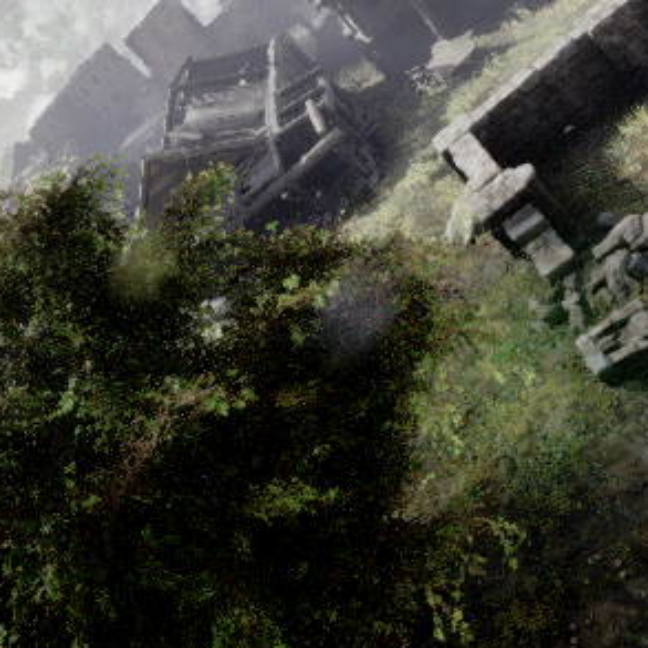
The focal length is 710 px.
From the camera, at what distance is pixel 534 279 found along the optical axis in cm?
1767

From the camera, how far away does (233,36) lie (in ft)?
195

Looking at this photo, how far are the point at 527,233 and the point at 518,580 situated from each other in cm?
799

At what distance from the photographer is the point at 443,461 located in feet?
49.5

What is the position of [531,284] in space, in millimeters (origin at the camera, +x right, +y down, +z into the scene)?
(4808, -1035, 17667)

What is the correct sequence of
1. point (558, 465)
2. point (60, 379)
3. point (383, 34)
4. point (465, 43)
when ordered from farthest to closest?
point (383, 34)
point (465, 43)
point (558, 465)
point (60, 379)

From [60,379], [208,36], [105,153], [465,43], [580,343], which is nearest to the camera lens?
[60,379]

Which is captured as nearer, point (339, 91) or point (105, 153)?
point (339, 91)

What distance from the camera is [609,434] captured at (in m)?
12.9

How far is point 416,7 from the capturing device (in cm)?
3393

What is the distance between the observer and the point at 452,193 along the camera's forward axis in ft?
76.4

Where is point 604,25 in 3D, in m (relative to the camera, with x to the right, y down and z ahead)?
(7.41, -8.14, 19.79)

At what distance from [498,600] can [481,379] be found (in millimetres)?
5398

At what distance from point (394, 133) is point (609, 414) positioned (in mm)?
21118

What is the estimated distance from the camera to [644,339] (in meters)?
13.3

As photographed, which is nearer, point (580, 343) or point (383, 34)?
point (580, 343)

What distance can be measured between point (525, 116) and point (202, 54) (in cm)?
4469

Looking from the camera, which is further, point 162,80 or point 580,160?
point 162,80

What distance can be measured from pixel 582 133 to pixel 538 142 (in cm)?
120

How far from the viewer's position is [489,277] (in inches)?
752

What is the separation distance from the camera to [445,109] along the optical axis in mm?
29131

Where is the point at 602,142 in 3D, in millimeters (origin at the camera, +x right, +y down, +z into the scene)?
(7429, -5049, 20217)

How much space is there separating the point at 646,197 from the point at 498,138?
5.82 m
